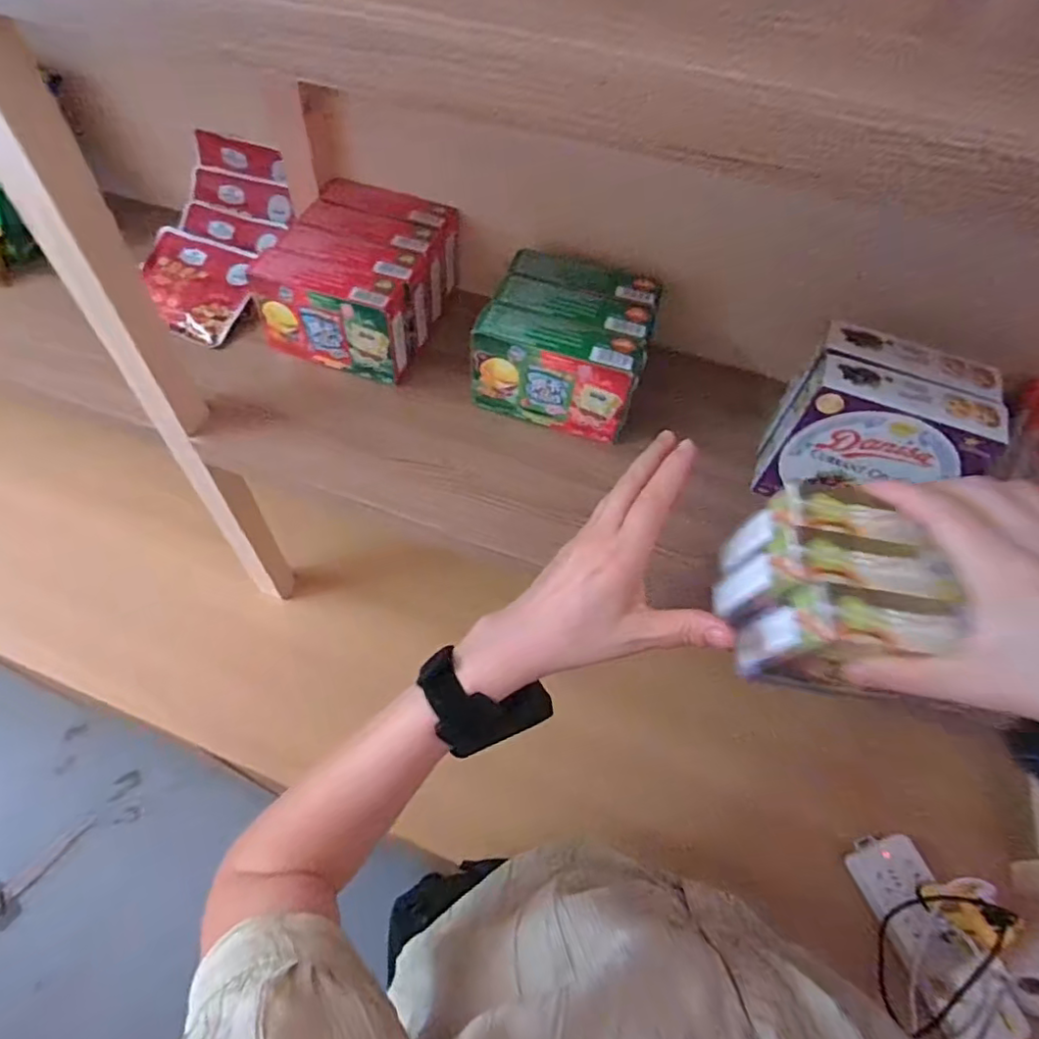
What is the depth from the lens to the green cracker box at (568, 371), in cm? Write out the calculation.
Edge pixels: (469, 345), (633, 394)
Actual span across the view ≈ 15.2 cm
Apparent span = √((633 - 469)² + (394 - 345)²) = 171 px
Focal length ≈ 600 px
Distance from the camera = focal length · actual span / apparent span = 600 · 15.2 / 171 = 53.3 cm
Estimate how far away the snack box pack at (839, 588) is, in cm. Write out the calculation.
Edge pixels: (712, 594), (965, 594)
Actual span across the view ≈ 13.7 cm
Apparent span = 965 - 712 = 253 px
Distance from the camera = focal length · actual span / apparent span = 600 · 13.7 / 253 = 32.5 cm
